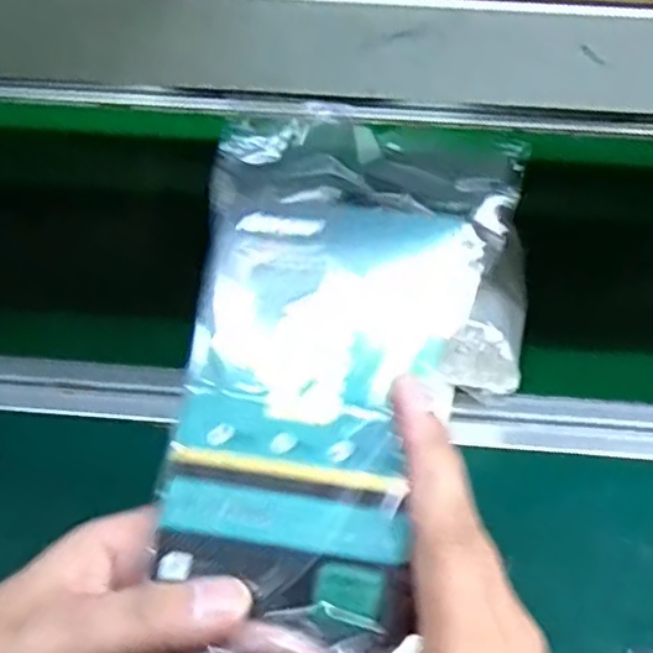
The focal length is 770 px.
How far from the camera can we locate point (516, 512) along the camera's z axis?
387 millimetres

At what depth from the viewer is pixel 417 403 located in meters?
0.213

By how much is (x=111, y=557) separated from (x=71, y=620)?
30 mm

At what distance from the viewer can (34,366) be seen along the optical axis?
1.622 feet

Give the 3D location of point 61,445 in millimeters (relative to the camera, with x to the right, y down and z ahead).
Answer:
(-149, 71, 437)

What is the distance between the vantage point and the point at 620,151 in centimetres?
61.1

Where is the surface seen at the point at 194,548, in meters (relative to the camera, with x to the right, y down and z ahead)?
(-0.040, 0.069, 0.228)

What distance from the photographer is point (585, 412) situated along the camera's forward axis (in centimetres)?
44.2

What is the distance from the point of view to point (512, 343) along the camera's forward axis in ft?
1.378

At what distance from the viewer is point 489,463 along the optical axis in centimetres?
40.6

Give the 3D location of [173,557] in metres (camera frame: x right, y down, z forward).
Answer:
(-0.046, 0.072, 0.229)

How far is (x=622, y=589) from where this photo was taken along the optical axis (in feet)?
1.171

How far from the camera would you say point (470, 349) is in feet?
1.365
